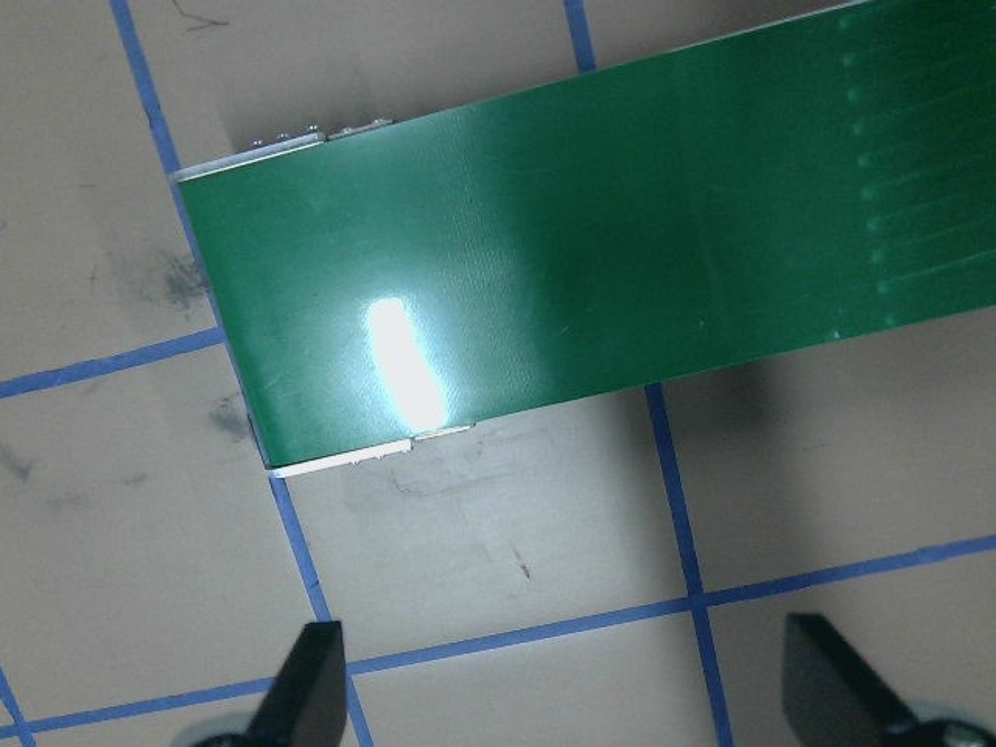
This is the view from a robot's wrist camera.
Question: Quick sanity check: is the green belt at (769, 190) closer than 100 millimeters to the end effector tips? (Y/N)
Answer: N

